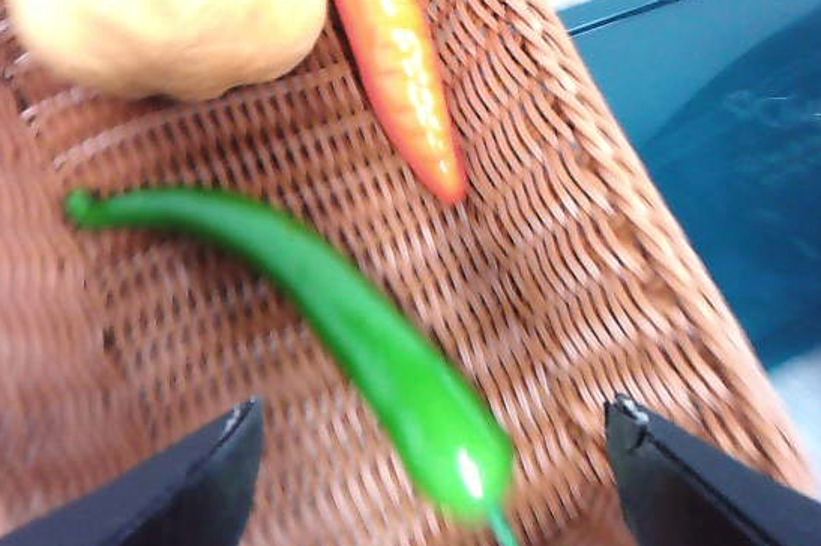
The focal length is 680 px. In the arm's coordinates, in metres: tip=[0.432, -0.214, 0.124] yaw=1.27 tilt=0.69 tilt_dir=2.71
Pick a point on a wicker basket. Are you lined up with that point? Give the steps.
Wicker basket: at (575, 266)
Where the gripper would land, going straight down: (413, 450)
Offset right in the picture ≈ 0.052 m
Offset up in the picture ≈ 0.058 m
Picture right, in the arm's axes = (cos(yaw), sin(yaw)) = (cos(1.27), sin(1.27)) = (0.296, 0.955)
Picture up, in the arm's axes = (-sin(yaw), cos(yaw)) = (-0.955, 0.296)
Move = offset right · picture right + offset up · picture up = 0.052 · (0.296, 0.955) + 0.058 · (-0.955, 0.296) = (-0.040, 0.067) m
New position = tip + move = (0.432, -0.214) + (-0.040, 0.067) = (0.392, -0.147) m
Length of the move = √((-0.040)² + 0.067²) = 0.078 m
Lined up (within 0.02 m)? 0.078 ≥ 0.02, so no
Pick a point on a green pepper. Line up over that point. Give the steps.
Green pepper: at (350, 318)
Where the gripper would land, going straight down: (413, 450)
Offset right in the picture ≈ -0.019 m
Offset up in the picture ≈ 0.038 m
Picture right, in the arm's axes = (cos(yaw), sin(yaw)) = (cos(1.27), sin(1.27)) = (0.296, 0.955)
Picture up, in the arm's axes = (-sin(yaw), cos(yaw)) = (-0.955, 0.296)
Move = offset right · picture right + offset up · picture up = -0.019 · (0.296, 0.955) + 0.038 · (-0.955, 0.296) = (-0.042, -0.007) m
New position = tip + move = (0.432, -0.214) + (-0.042, -0.007) = (0.390, -0.221) m
Length of the move = √((-0.042)² + (-0.007)²) = 0.043 m
Lined up already (within 0.02 m)? 0.043 ≥ 0.02, so no
